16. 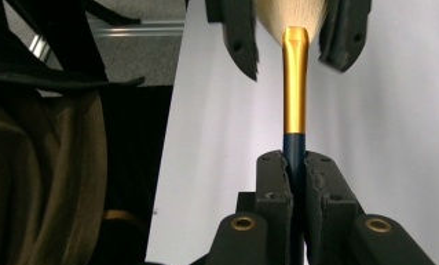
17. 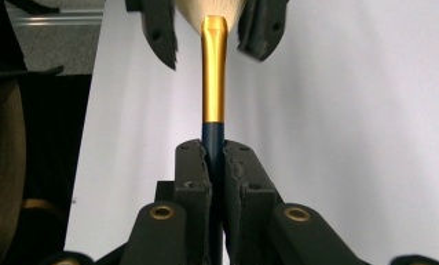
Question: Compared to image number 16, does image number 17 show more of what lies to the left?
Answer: No

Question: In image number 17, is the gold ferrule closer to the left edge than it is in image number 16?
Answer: Yes

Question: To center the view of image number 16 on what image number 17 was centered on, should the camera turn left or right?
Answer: Right

